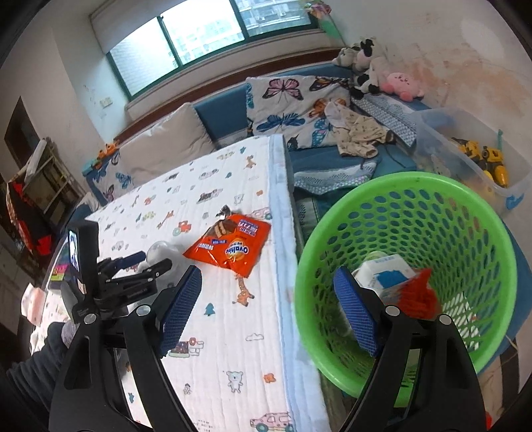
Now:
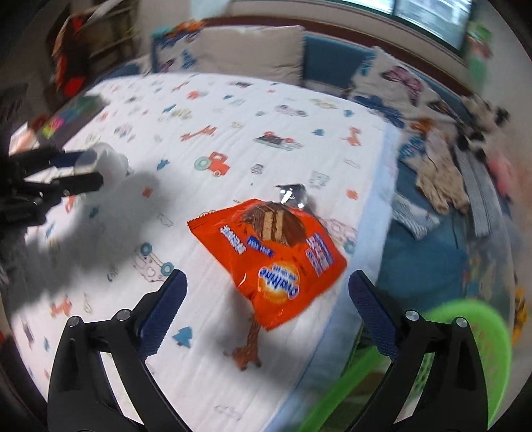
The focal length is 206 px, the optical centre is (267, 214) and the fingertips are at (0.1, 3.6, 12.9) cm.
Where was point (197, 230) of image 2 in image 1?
[189, 254]
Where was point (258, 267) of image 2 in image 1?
[223, 250]
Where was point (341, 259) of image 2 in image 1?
[265, 223]
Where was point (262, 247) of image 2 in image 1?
[220, 241]
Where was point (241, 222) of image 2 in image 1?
[205, 237]
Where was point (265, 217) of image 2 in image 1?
[214, 228]
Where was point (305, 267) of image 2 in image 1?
[243, 235]
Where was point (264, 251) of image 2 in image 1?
[222, 242]
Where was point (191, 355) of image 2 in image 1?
[217, 317]
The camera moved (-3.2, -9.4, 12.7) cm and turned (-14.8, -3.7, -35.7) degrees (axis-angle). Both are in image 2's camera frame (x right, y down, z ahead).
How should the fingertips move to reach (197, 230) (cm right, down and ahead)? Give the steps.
Same point in image 1: (189, 254)
Lens distortion: small
With the camera's turn undone = (189, 254) rotated by (14.8, 3.7, 35.7) degrees = (210, 155)
Parallax in y = 155 - 230 = -75 px
Pixels from centre = 155 - 214 = -59 px
Depth = (focal length * move down - pixels from centre * move ahead) / parallax = (206 * (-9.4) - (-59) * 12.7) / (-75) = (-1936.4 - (-749.3)) / (-75) = -1187.1 / (-75) = 15.8 cm
Right of the camera: about -5.7 cm
Down from the camera: about 1.3 cm
Offset = (right, down, depth) - fingertips = (-5.7, 1.3, 15.8) - (0.1, 3.6, 12.9) = (-5.8, -2.3, 2.9) cm
Would closing now pinch that exact spot? no
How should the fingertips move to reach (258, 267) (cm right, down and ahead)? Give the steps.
Same point in image 1: (223, 250)
Lens distortion: small
With the camera's turn undone = (223, 250) rotated by (14.8, 3.7, 35.7) degrees = (239, 171)
Parallax in y = 171 - 267 = -96 px
Pixels from centre = 171 - 214 = -43 px
Depth = (focal length * move down - pixels from centre * move ahead) / parallax = (206 * (-9.4) - (-43) * 12.7) / (-96) = (-1936.4 - (-546.1)) / (-96) = -1390.3 / (-96) = 14.5 cm
Right of the camera = (x - centre x) * depth / focal length = (258 - 267) * 14.5 / 206 = -0.6 cm
Down from the camera = (y - centre y) * depth / focal length = (267 - 214) * 14.5 / 206 = 3.7 cm
Offset = (right, down, depth) - fingertips = (-0.6, 3.7, 14.5) - (0.1, 3.6, 12.9) = (-0.7, 0.1, 1.6) cm
Would closing now pinch that exact spot? maybe
